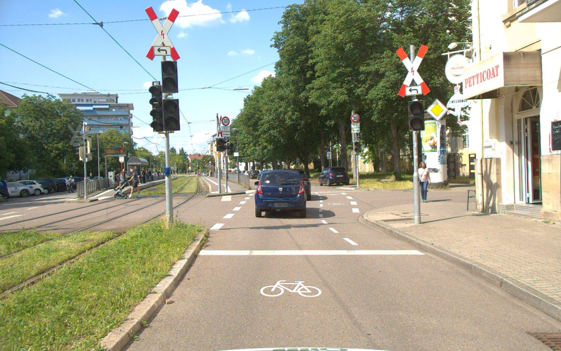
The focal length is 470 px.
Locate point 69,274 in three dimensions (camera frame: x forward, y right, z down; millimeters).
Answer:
(6539, -2992, 1350)

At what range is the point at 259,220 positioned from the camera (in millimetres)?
14266

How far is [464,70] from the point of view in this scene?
14485 mm

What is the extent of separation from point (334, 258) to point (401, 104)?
23.6 metres

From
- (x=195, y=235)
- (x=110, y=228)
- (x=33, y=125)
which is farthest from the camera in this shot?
(x=33, y=125)

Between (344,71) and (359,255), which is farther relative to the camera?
(344,71)

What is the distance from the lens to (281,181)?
1528 centimetres

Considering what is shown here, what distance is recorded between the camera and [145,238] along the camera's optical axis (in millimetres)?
9761

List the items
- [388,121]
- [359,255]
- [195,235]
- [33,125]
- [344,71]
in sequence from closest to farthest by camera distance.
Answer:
[359,255] < [195,235] < [344,71] < [388,121] < [33,125]

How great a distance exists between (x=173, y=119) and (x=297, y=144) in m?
49.2

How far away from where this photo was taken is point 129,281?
18.9 feet

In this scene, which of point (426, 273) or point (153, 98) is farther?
point (153, 98)

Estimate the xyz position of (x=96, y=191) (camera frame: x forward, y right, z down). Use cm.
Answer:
(3651, -1460, 141)

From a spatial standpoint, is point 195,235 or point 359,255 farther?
point 195,235

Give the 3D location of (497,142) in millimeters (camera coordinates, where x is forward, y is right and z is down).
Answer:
(13337, 6015, -801)

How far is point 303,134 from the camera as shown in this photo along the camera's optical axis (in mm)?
51888

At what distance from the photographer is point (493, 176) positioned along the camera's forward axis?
13.5m

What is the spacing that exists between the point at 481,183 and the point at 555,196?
10.4 ft

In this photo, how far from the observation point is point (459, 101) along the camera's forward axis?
14766 millimetres

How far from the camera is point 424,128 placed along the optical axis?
2805cm

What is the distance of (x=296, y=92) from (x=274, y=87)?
9370 millimetres

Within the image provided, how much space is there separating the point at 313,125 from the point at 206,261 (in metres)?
41.2

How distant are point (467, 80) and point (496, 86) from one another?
5.13ft
